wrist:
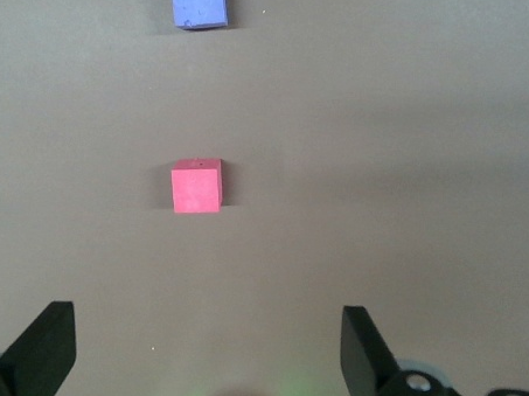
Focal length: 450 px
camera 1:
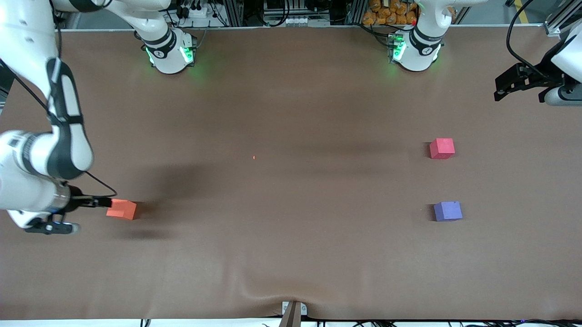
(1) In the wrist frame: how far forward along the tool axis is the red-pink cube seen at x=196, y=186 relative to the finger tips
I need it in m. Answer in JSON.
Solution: {"result_m": 0.429}
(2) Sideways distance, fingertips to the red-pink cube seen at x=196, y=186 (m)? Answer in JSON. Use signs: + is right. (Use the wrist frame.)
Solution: {"right_m": -0.043}
